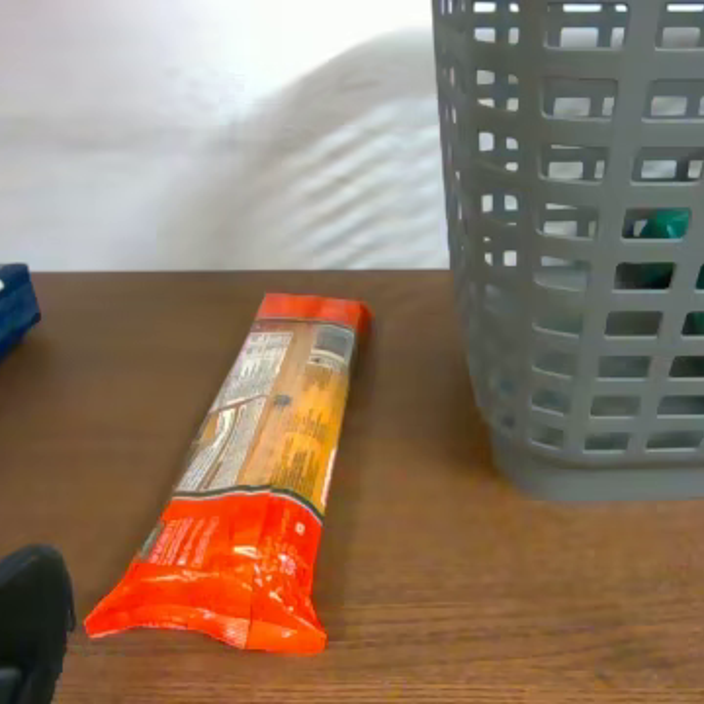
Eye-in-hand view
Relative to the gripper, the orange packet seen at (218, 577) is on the left.
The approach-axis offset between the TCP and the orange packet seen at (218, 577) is 12 cm.
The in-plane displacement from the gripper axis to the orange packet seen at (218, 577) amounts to 8 cm left and 13 cm down.
